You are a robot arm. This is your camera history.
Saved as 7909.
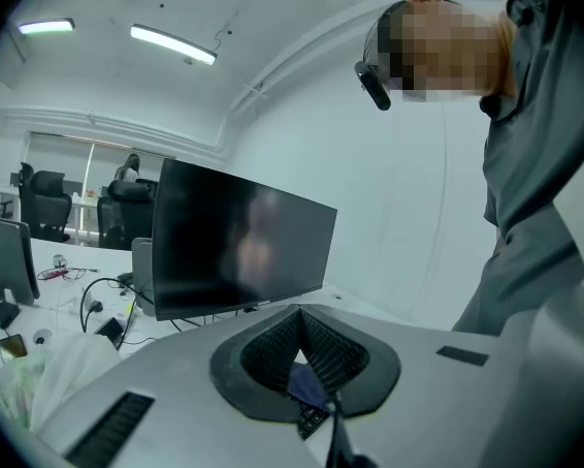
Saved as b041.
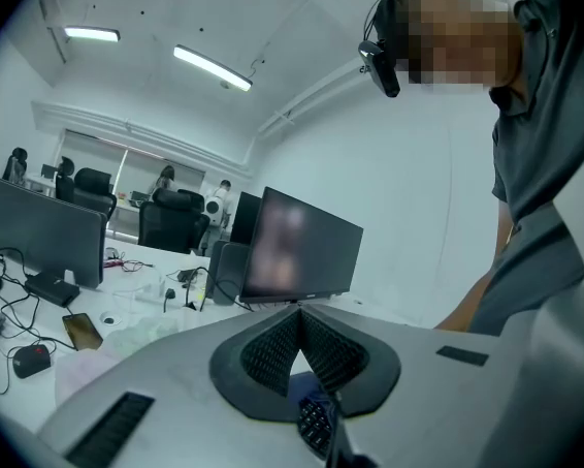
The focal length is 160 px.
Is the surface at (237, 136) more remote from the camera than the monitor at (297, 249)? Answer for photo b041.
yes

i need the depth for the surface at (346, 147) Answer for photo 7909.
1.05 m

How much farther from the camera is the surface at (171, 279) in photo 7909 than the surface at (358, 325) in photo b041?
0.22 m

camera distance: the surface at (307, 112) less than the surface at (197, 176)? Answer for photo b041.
yes

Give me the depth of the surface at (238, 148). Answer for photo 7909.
2.57 m

